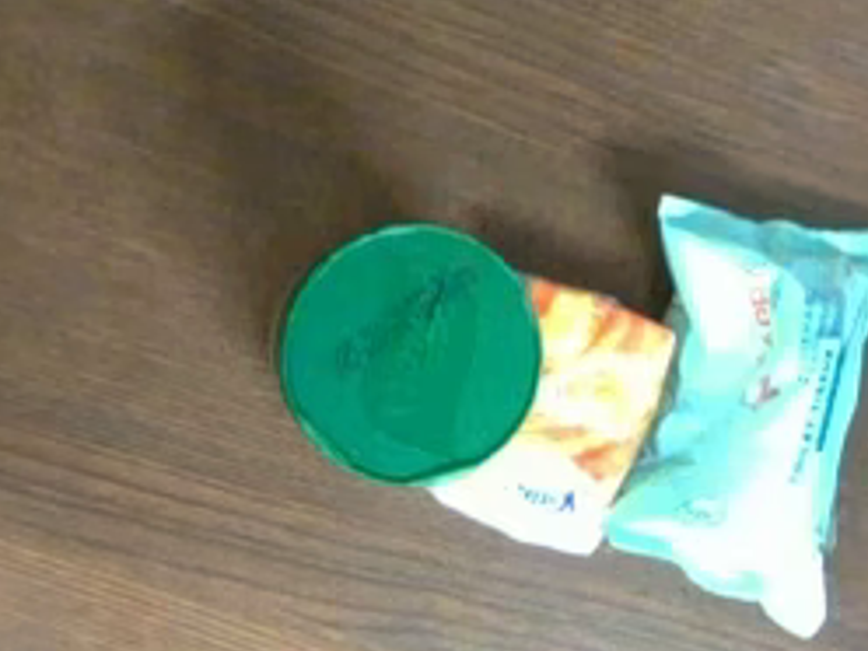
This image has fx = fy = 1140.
In the frame, is the teal tissue packet at x=782, y=281 to the right or to the left of the green-lidded jar at x=407, y=330? right
If the gripper fingers can only open to 30 millimetres, is the green-lidded jar at x=407, y=330 too wide to fit between them? (yes/no) yes
